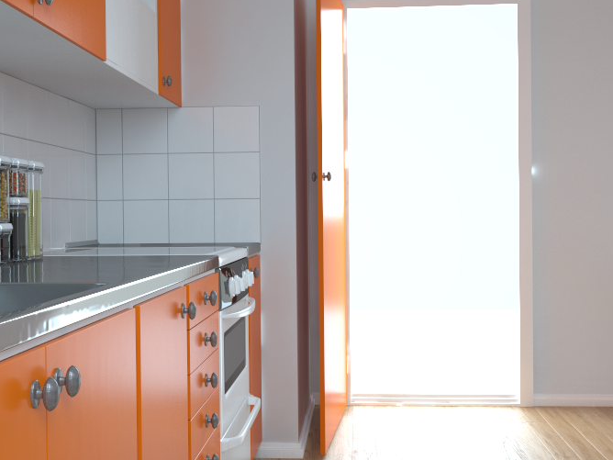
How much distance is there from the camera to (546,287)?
4106mm

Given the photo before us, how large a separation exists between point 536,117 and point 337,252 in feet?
4.16

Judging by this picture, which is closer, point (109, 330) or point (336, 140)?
point (109, 330)

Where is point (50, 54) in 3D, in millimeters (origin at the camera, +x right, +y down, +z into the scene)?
(-691, -472, 2179)

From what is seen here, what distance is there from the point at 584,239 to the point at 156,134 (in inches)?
86.5

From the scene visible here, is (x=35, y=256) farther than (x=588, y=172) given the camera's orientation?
No

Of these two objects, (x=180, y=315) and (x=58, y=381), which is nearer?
(x=58, y=381)

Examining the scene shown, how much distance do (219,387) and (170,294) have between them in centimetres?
69

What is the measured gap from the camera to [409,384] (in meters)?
9.83

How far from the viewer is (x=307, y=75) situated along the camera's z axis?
4156 millimetres

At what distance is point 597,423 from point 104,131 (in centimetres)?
256

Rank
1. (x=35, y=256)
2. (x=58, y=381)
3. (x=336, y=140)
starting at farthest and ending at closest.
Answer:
(x=336, y=140), (x=35, y=256), (x=58, y=381)

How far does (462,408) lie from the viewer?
4.07 meters

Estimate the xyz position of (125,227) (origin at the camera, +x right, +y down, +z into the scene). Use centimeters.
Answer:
(-74, -1, 330)

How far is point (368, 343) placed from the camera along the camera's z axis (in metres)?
12.9

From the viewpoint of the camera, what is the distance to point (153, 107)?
10.8 feet

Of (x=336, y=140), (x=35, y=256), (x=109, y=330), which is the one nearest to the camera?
(x=109, y=330)

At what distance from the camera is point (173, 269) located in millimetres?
1731

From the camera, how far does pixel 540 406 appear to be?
410 centimetres

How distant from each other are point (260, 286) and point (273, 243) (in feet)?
0.59

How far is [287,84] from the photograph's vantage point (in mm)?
3251

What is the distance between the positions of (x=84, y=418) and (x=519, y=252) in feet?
10.6

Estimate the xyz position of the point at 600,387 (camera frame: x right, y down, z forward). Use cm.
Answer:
(147, 79, 410)
